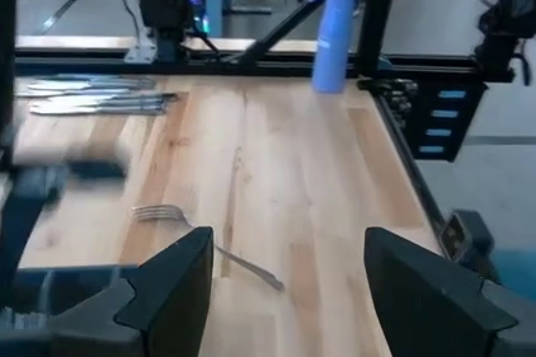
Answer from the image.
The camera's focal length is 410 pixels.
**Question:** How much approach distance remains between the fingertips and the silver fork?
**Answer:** roughly 34.6 cm

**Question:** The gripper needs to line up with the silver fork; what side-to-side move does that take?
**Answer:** 13.0 cm to the left

